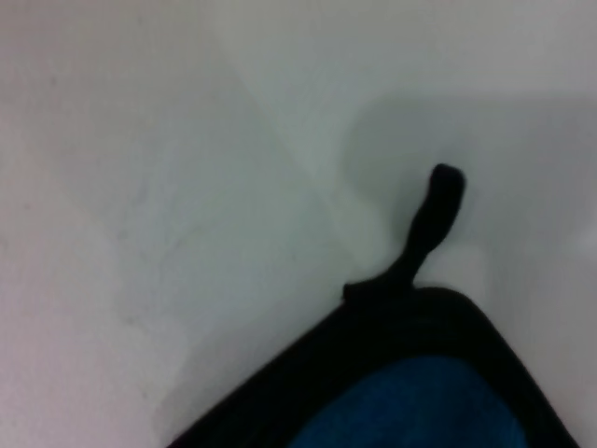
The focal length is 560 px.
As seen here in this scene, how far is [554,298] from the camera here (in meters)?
0.198

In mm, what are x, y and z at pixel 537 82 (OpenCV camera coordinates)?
(83, -51, 203)

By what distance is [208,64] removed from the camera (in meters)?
0.178

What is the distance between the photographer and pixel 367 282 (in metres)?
0.184

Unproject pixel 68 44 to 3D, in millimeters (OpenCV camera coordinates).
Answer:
(-70, -54, 169)

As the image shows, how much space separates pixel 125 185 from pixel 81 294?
0.112 ft

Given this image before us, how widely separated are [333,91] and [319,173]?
1.10 inches

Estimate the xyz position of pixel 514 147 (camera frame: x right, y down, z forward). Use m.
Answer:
(0.073, -0.027, 0.199)

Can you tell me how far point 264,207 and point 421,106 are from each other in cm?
6.4

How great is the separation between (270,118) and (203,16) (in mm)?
38

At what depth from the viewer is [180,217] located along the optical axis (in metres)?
0.172

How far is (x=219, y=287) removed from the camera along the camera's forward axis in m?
0.173

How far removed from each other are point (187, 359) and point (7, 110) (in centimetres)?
8.9

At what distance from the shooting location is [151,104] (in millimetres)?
173

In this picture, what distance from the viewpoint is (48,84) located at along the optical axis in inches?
6.58

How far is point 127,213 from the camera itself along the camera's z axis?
0.555ft

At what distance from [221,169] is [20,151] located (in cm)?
5.7

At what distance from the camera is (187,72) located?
0.176 meters
